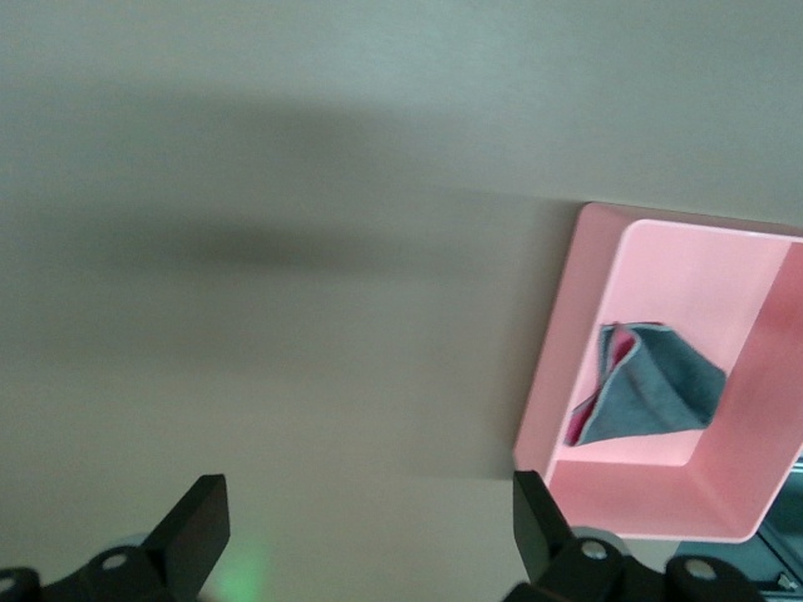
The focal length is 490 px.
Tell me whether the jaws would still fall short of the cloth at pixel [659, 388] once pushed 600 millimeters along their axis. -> nope
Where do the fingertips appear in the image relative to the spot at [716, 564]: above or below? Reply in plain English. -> In the image, the fingertips are above the spot at [716, 564].
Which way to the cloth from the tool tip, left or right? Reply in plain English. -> Pretty sure it's right.
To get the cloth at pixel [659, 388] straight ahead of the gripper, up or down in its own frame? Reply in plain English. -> The gripper should go down.
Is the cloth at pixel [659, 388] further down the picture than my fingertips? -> Nope.
